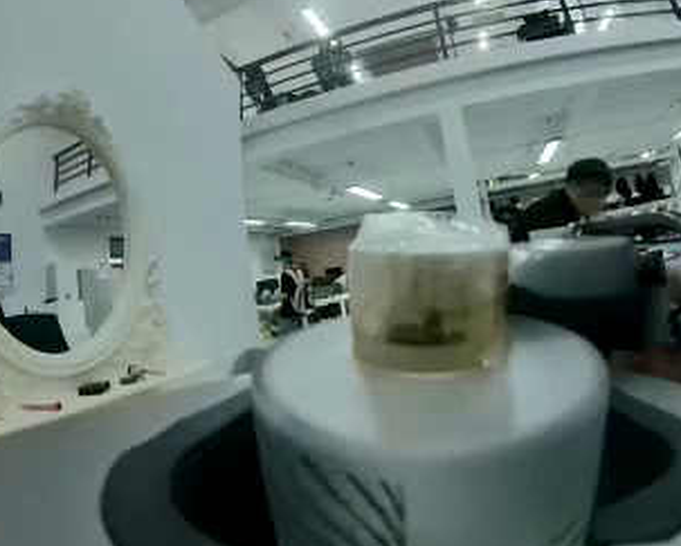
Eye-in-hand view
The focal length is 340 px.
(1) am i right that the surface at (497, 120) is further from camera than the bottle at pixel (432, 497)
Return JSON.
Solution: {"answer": true}
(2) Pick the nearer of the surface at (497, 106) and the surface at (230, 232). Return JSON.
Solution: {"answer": "surface at (230, 232)"}
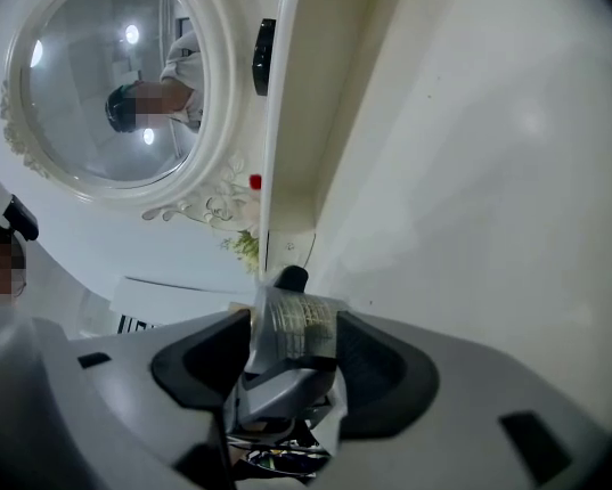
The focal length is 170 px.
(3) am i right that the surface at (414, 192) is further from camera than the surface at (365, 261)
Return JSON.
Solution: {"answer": false}
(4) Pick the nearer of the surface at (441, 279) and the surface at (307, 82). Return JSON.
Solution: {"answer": "surface at (441, 279)"}
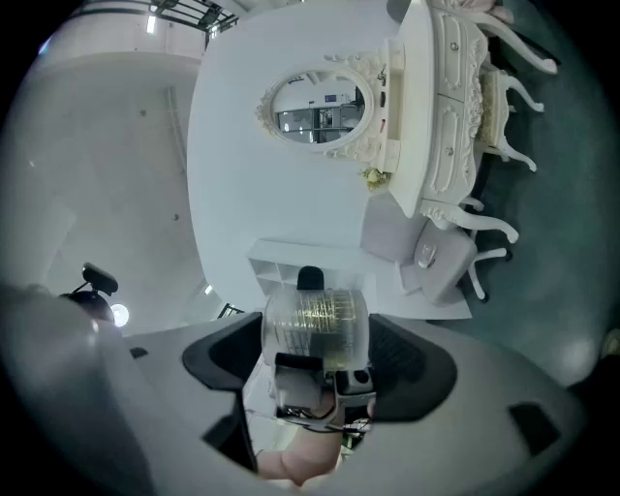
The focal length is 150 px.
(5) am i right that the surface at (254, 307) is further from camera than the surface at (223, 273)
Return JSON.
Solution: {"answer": true}
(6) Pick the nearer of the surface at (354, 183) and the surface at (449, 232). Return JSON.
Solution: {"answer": "surface at (449, 232)"}
